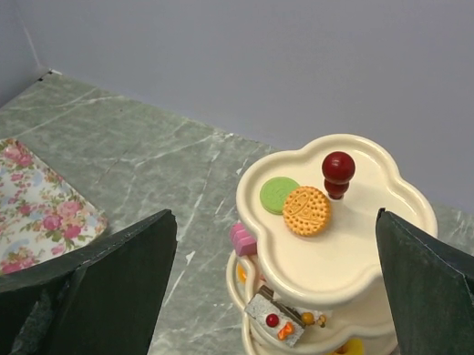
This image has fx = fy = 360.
> To pick up the orange biscuit seen at (x=306, y=206), how wide is it across (cm)? Just the number.
4.7
> what is distance of the green biscuit seen at (x=276, y=189) to the camera
[cm] Just the number.
38.0
